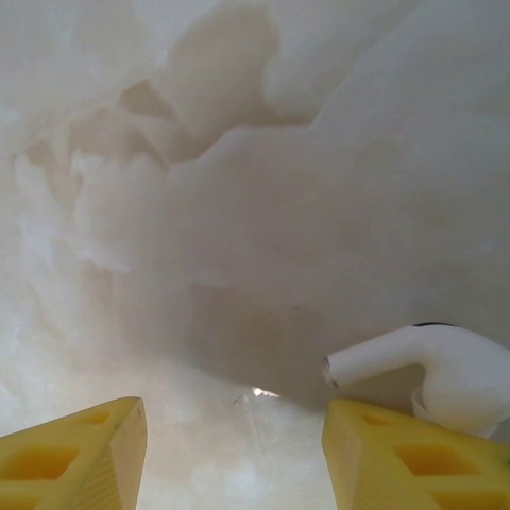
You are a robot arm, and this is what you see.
The lateral move that lines the hand up with the tiny white stemmed earbud is 1.5 inches to the right.
The vertical component of the tiny white stemmed earbud's offset from the gripper axis, in the wrist image, is 0.8 inches up.
Seen from the camera, the tiny white stemmed earbud lies at a depth of 2.9 inches.
